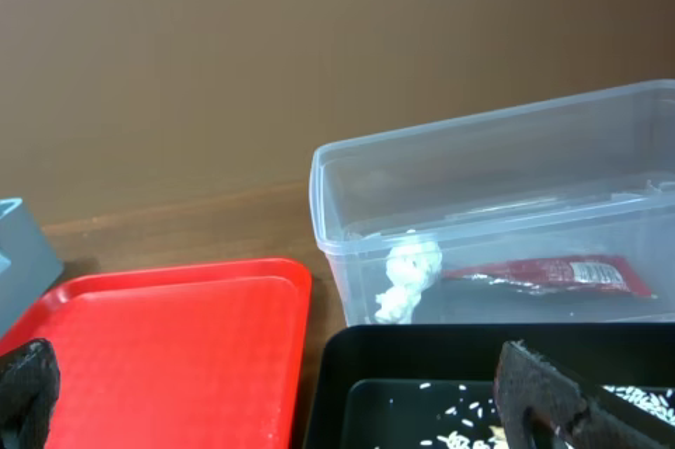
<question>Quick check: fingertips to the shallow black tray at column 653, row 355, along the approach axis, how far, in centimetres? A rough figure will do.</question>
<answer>Around 12 centimetres</answer>
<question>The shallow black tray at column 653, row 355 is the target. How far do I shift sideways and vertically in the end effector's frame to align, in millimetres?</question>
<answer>212 millimetres right / 117 millimetres down</answer>
